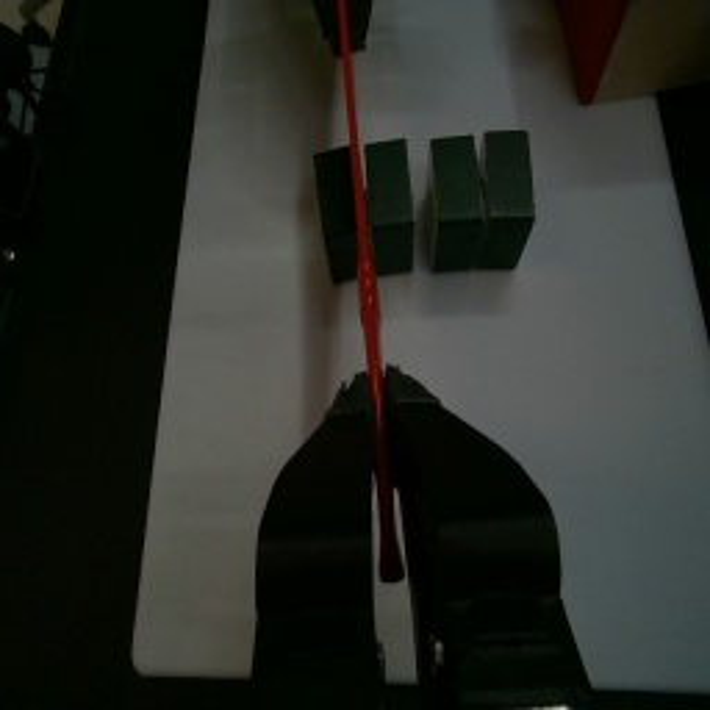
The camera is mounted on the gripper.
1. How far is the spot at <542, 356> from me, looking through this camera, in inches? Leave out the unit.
7.3
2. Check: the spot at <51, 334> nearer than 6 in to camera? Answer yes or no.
no
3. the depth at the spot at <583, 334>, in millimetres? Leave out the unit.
186
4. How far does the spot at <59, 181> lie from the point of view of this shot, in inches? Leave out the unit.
8.8
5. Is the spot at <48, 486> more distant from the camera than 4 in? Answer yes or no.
yes
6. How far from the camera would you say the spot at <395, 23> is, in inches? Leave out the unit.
9.2
